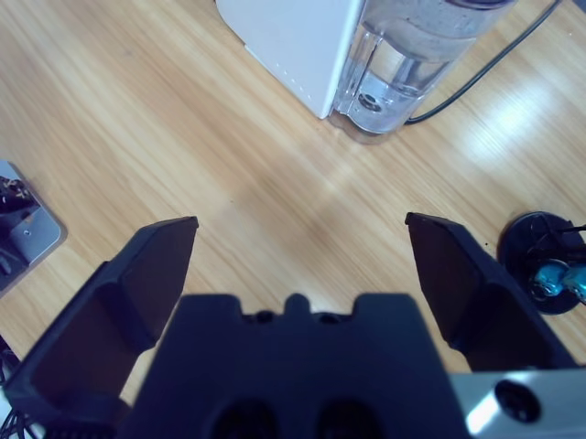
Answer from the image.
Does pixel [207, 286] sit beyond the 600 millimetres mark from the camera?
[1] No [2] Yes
1
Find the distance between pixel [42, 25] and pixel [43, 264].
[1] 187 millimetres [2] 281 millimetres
2
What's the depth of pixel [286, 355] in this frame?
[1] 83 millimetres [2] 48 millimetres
2
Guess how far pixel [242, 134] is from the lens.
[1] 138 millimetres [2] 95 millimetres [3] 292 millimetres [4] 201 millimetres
3
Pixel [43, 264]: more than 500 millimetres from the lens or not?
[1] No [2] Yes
1
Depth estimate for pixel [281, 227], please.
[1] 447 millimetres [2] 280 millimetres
2
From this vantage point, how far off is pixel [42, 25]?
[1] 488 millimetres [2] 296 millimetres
2
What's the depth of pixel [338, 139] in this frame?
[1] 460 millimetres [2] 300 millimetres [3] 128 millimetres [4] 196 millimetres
2
